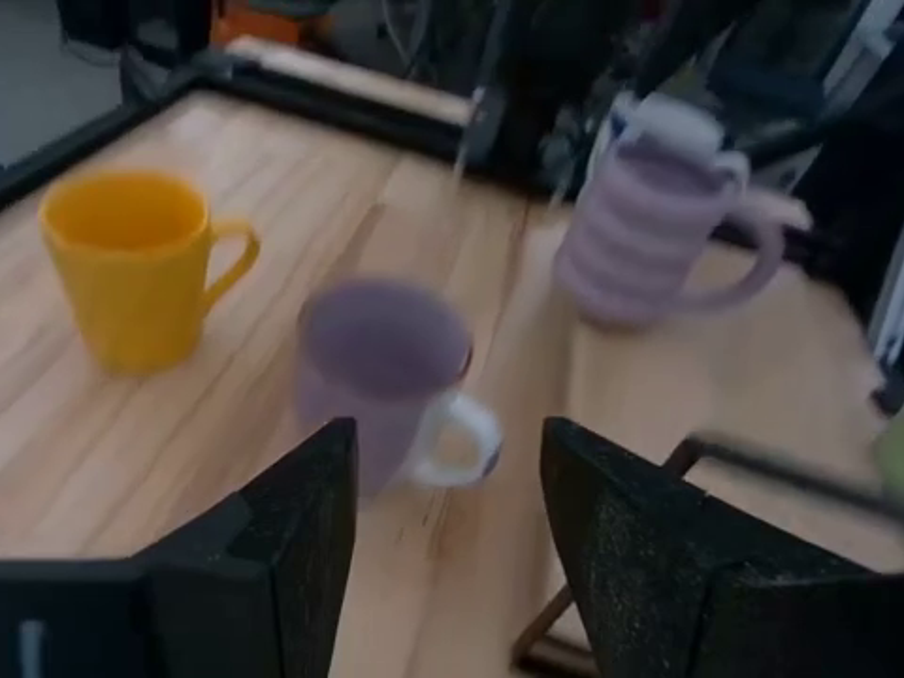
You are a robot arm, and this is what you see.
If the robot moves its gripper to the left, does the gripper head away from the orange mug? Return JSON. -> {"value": false}
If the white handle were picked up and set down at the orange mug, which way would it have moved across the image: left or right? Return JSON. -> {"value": "left"}
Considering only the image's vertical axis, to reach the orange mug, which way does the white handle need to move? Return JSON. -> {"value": "up"}
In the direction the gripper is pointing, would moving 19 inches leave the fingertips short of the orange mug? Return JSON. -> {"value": false}
